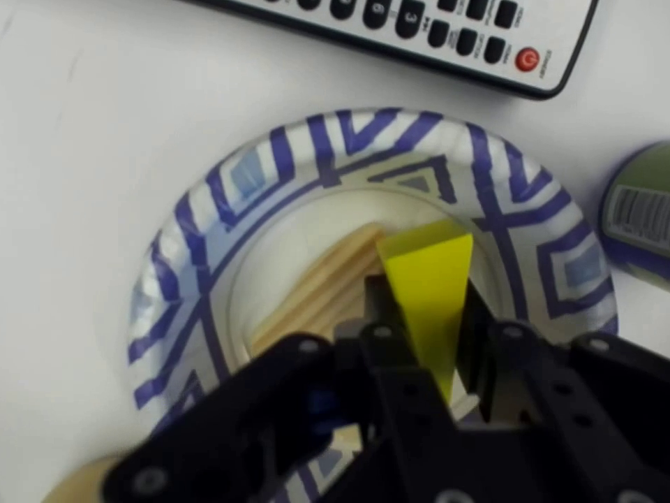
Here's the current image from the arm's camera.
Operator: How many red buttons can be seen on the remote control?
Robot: Just one
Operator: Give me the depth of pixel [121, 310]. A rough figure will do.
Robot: 18 cm
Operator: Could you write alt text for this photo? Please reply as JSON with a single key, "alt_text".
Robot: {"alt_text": "A black robotic gripper holds a bright yellow block above a patterned plate with wooden pieces on it, with a remote control and a can nearby on a white table."}
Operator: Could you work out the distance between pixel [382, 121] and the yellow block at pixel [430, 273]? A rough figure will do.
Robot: 4 cm
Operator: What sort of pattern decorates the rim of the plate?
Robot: The rim has blue and purple geometric stripes and nested angular shapes on a white background.
